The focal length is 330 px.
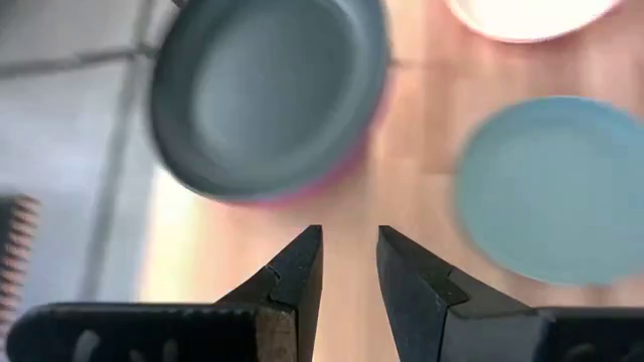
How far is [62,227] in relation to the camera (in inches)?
68.66

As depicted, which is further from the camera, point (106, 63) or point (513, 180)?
point (106, 63)

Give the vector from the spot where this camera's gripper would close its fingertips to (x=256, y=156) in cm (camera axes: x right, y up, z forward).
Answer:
(-5.9, 3.9, 12.5)

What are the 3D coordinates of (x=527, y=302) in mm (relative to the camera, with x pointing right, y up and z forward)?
(199, -116, 316)

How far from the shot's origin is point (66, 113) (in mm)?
1937

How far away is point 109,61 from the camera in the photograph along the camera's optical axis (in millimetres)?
1910

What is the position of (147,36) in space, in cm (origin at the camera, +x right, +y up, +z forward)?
(-101.2, 84.4, 185.0)

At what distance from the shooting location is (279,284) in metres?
0.07

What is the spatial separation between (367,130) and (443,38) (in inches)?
10.63

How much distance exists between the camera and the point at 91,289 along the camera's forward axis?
1.59 meters

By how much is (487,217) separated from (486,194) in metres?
0.03

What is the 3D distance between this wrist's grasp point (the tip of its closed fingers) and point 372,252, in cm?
27.3

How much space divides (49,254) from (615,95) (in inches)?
90.96

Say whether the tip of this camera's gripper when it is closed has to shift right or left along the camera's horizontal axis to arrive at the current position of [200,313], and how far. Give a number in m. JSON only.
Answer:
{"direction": "left", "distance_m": 0.023}

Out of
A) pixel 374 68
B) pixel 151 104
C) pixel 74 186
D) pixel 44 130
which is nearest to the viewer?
pixel 374 68

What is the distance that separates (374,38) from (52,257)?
2173 millimetres

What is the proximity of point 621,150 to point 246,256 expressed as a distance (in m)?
0.41

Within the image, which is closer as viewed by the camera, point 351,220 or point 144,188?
point 351,220

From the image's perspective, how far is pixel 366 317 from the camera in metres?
0.36

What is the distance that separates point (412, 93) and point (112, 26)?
2.28 m

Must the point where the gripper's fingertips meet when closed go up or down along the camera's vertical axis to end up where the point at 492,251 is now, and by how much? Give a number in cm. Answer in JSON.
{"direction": "down", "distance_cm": 5.1}

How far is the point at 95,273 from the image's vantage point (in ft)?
5.26

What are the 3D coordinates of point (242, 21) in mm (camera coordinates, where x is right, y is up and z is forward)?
(-65, 129, 258)

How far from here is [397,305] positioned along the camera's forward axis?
0.281 feet

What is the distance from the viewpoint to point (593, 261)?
305mm

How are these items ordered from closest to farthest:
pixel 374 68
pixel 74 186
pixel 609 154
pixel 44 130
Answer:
1. pixel 374 68
2. pixel 609 154
3. pixel 74 186
4. pixel 44 130

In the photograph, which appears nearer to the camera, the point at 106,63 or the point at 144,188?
the point at 144,188
